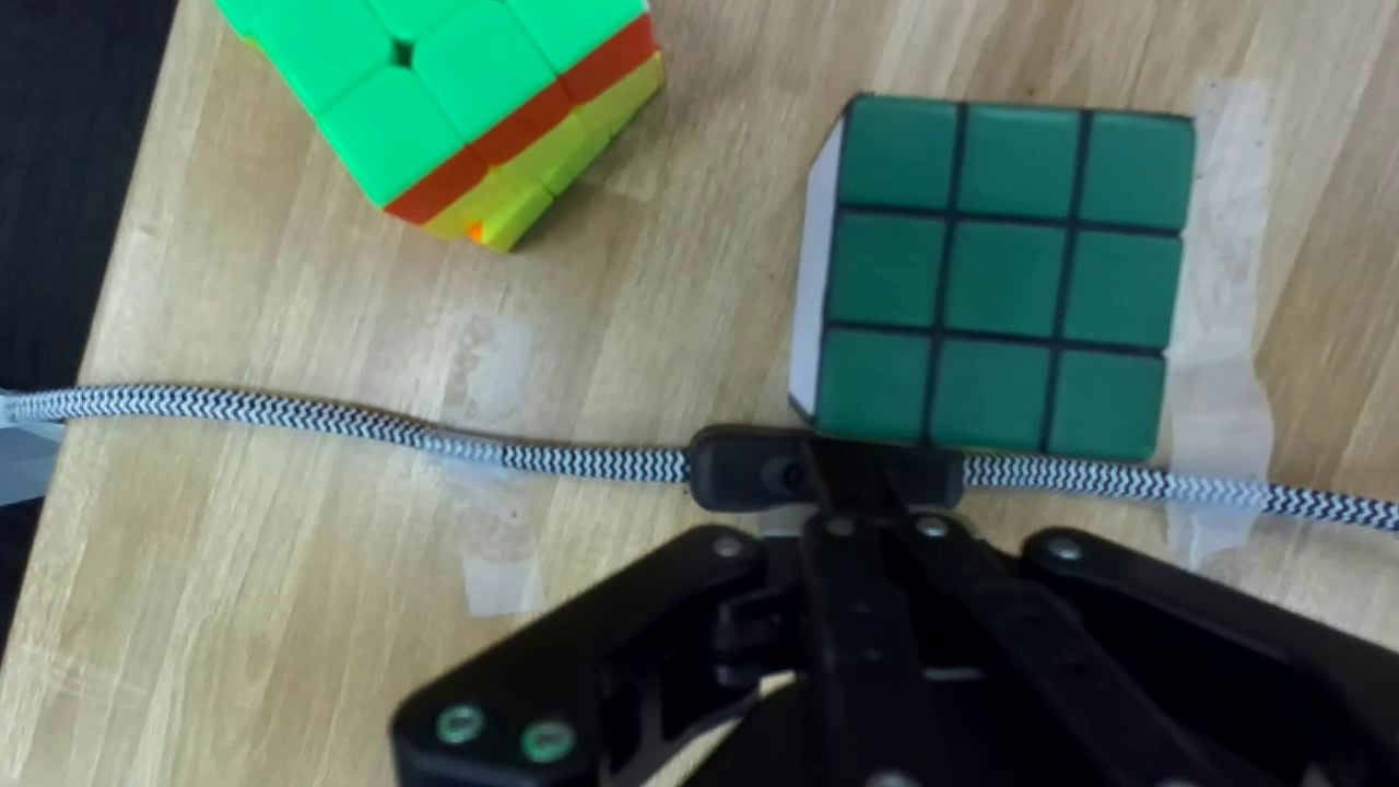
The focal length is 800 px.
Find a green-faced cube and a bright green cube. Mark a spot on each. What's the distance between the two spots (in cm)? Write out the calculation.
Green-faced cube: at (988, 277), depth ≈ 12.5 cm
Bright green cube: at (886, 263), depth ≈ 12.5 cm
Offset in the image plane ≈ 1.6 cm
Depth offset = 12.5 - 12.5 = 0.0 cm
Distance = √(offset in the image plane² + depth offset²) = √(1.6² + 0.0²) = 1.6 cm
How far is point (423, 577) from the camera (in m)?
0.190
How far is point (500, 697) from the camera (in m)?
0.089
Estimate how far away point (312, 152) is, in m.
0.184
